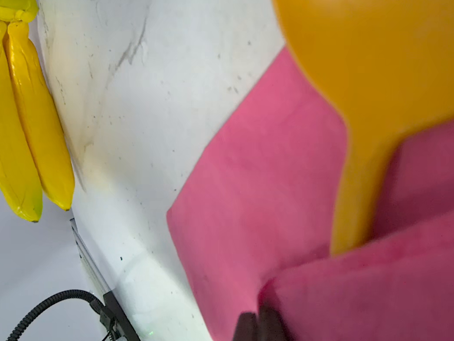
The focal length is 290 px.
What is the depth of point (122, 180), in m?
0.21
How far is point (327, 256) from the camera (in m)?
0.07
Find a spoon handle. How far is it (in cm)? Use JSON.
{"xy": [369, 151], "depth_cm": 5.5}
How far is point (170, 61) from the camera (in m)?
0.11
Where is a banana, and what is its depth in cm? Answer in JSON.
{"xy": [1, 133], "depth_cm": 30.7}
